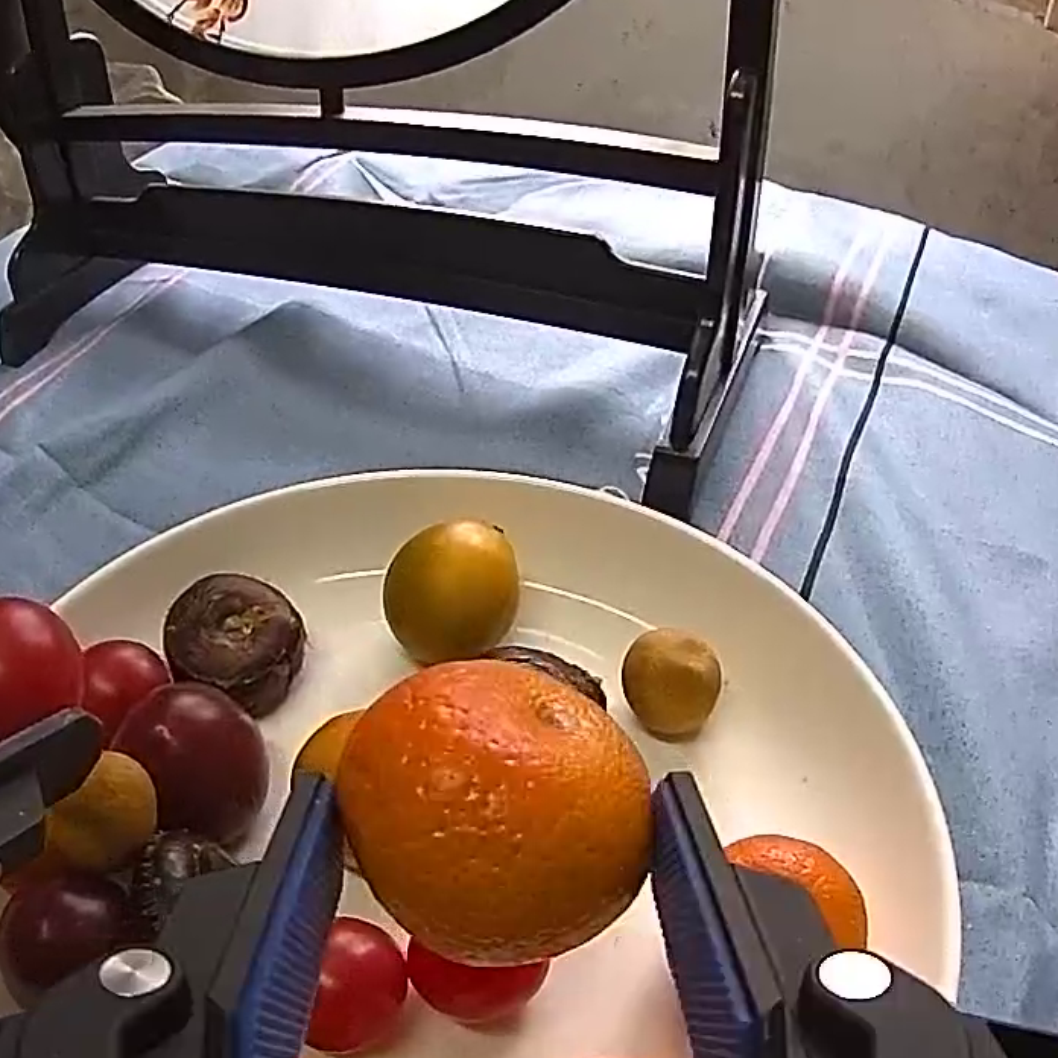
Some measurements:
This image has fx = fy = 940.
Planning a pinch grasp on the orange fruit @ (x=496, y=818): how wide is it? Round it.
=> About 0.04 metres
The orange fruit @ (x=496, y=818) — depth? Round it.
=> About 0.11 metres
